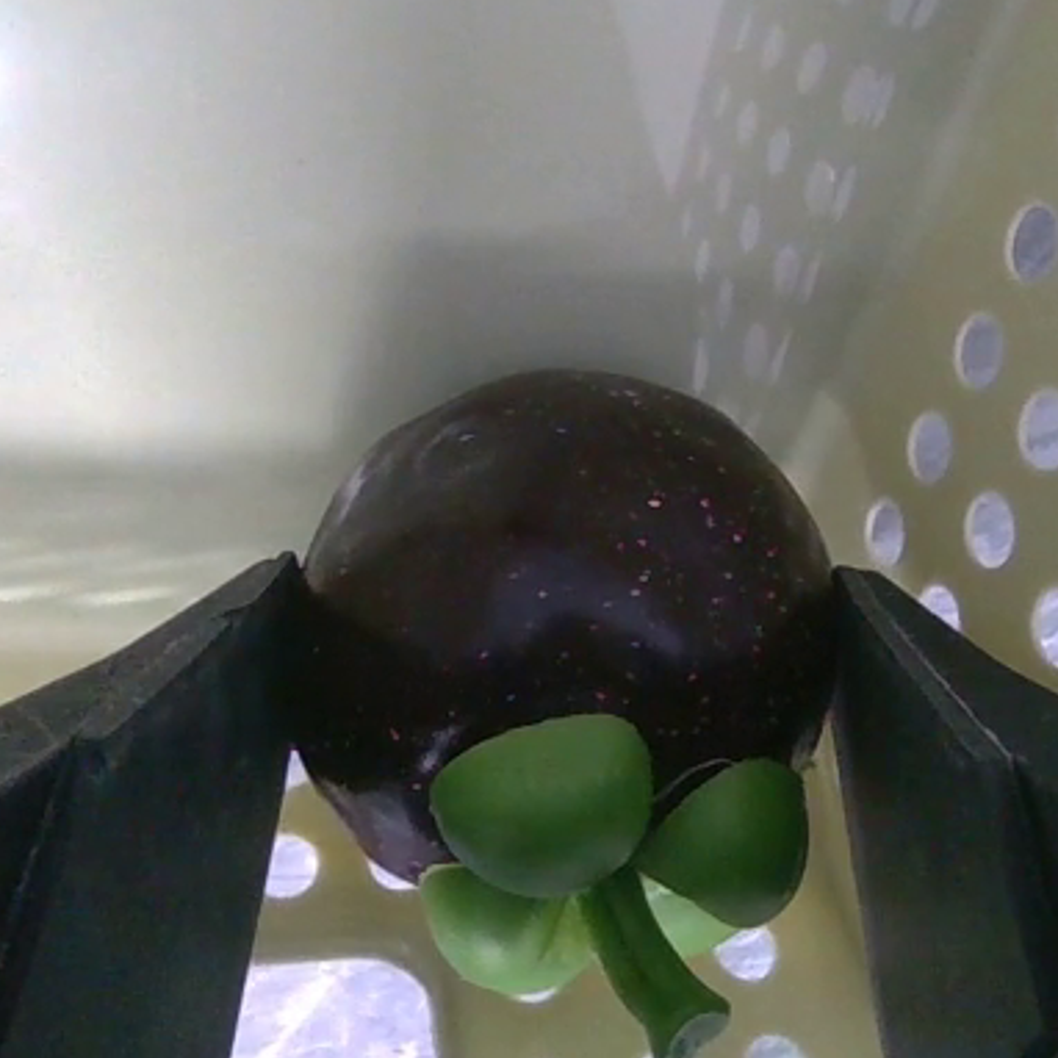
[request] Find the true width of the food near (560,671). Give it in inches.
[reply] Probably around 2.3in.
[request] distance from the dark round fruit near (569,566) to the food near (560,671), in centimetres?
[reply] ~1.0cm
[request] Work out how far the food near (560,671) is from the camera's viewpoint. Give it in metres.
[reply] 0.115m or so.
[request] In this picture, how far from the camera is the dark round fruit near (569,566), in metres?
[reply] 0.116m.
